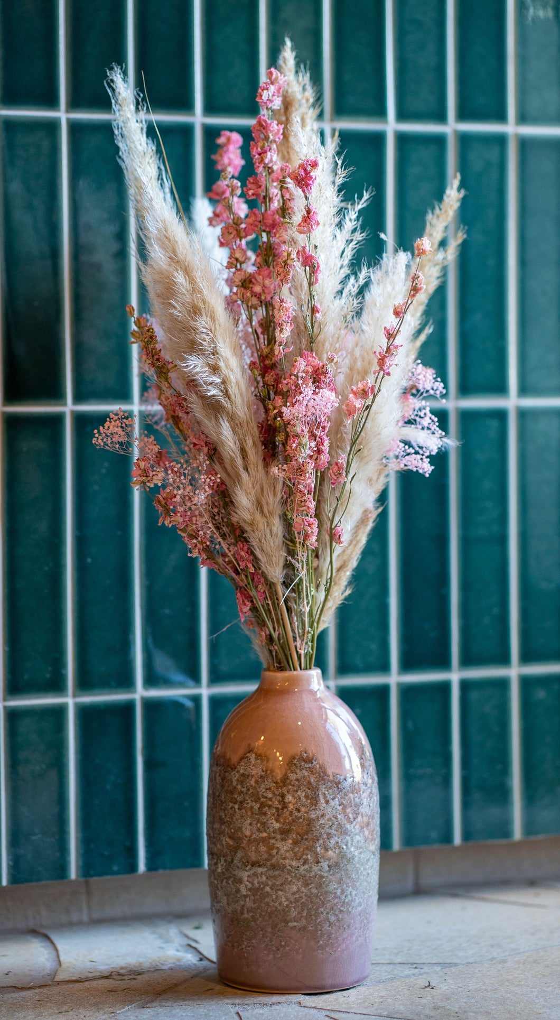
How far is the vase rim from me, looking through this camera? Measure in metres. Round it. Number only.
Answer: 1.1
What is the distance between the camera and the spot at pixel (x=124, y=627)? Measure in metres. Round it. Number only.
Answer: 1.3
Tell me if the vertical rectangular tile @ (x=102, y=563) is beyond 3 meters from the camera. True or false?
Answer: False.
